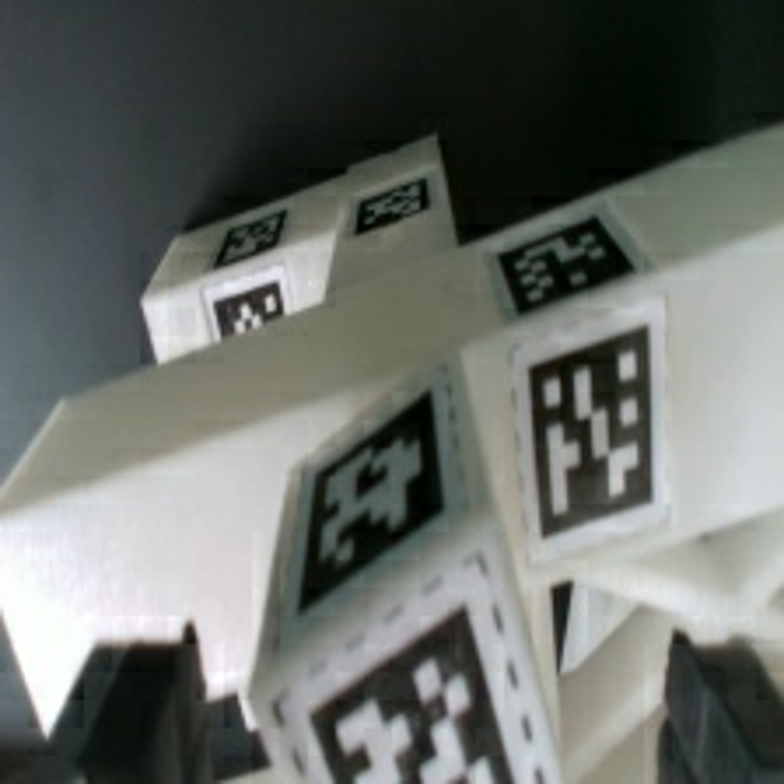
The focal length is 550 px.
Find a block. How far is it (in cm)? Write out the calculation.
Position in the image: (397, 645)
Endpoints: (268, 625), (510, 571)
Apparent span = √((510 - 268)² + (625 - 571)²) = 248 px
True span ≈ 2.8 cm
Depth = focal length · true span / apparent span = 550 · 2.8 / 248 = 6.2 cm
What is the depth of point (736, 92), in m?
0.177
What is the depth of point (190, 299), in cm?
16.1
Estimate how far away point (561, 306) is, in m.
0.092
